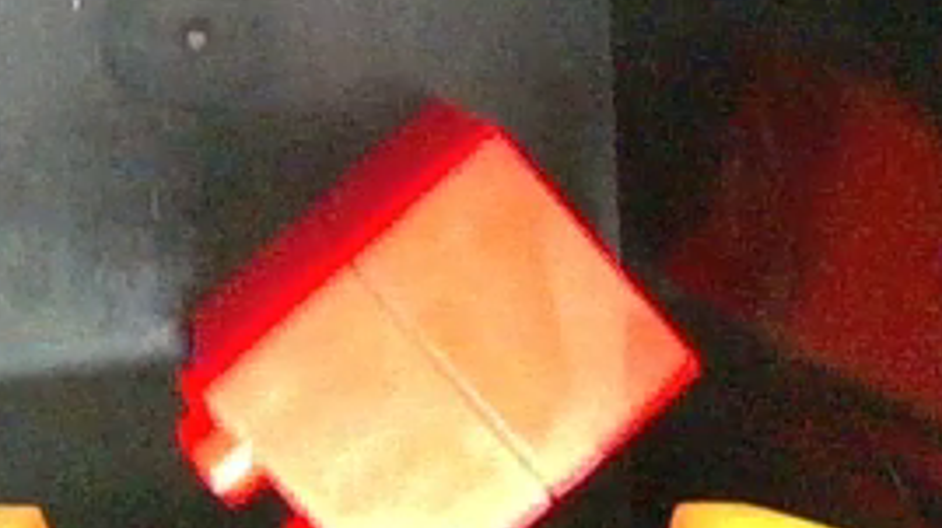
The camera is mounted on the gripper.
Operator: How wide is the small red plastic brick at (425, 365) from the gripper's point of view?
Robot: 3.9 centimeters
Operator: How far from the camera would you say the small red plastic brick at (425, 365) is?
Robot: 13.2 centimeters
